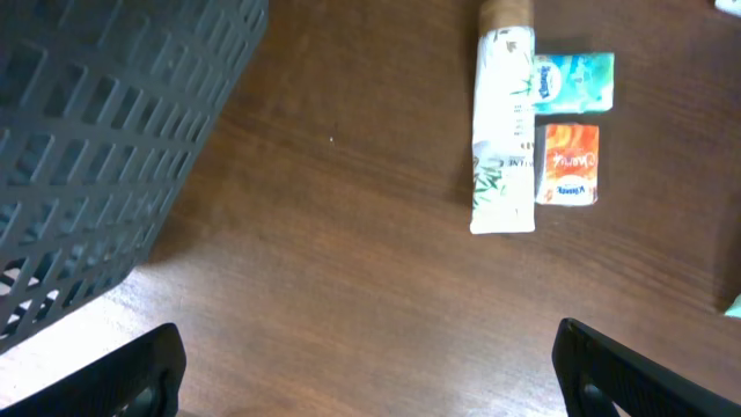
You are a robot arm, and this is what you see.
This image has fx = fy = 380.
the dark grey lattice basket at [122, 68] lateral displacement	Left by 0.133m.
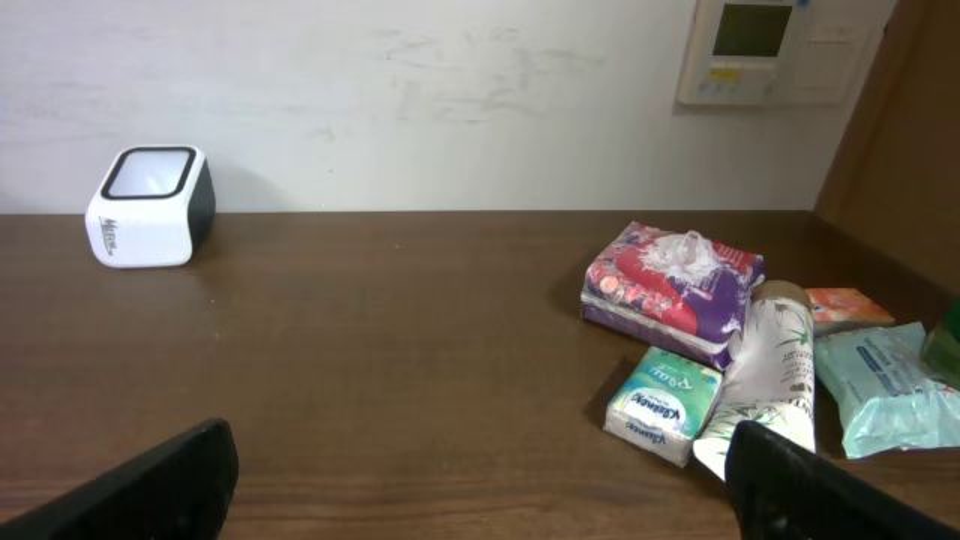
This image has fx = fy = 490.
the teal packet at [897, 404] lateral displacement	Right by 0.267m.
